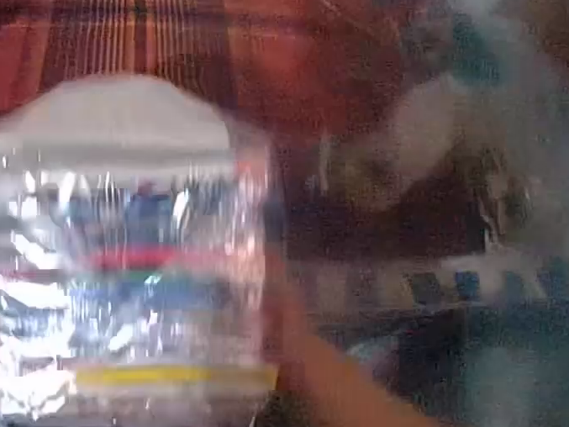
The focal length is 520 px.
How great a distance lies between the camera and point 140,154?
254 mm

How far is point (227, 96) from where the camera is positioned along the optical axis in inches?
26.61

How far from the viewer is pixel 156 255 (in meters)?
0.269

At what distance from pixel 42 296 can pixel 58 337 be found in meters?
0.027

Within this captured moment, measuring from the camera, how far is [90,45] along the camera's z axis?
649 millimetres

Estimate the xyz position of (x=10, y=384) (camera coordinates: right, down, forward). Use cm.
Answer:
(-15.3, 10.2, 25.8)

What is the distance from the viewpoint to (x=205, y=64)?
0.691 m

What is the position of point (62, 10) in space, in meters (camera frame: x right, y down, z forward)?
(-0.305, -0.303, 0.665)

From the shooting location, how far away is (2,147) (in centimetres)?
23.1

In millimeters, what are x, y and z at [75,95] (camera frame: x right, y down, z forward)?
(-110, -65, 259)

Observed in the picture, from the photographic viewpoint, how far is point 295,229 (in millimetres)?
627

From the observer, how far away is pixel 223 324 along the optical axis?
11.45 inches

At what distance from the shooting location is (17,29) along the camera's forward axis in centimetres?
62.6
